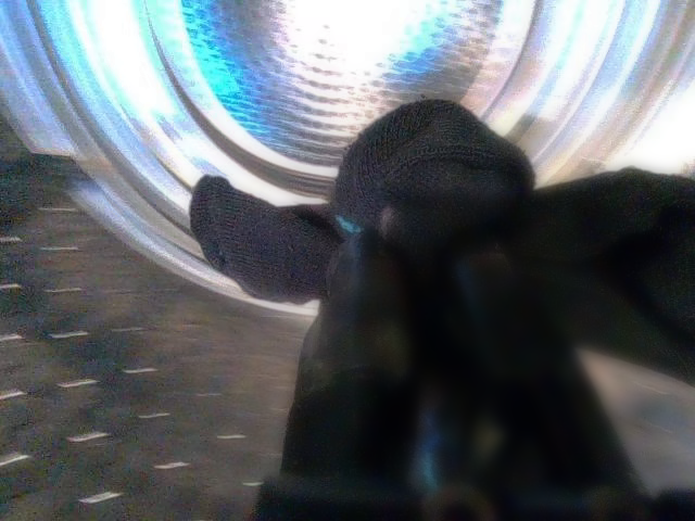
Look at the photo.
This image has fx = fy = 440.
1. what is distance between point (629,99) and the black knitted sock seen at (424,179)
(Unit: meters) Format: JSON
{"value_m": 0.417}
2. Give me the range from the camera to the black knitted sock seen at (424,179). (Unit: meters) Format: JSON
{"value_m": 0.074}
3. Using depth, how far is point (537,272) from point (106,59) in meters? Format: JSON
{"value_m": 0.433}
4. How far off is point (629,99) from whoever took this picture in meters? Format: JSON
{"value_m": 0.392}
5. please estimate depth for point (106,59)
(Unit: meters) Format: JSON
{"value_m": 0.392}
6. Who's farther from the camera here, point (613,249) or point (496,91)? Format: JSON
{"value": "point (496,91)"}
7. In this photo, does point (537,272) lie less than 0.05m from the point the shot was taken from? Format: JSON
{"value": false}
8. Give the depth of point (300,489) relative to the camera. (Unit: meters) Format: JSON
{"value_m": 0.056}
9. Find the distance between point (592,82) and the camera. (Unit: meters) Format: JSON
{"value_m": 0.404}
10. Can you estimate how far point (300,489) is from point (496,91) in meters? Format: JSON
{"value_m": 0.453}
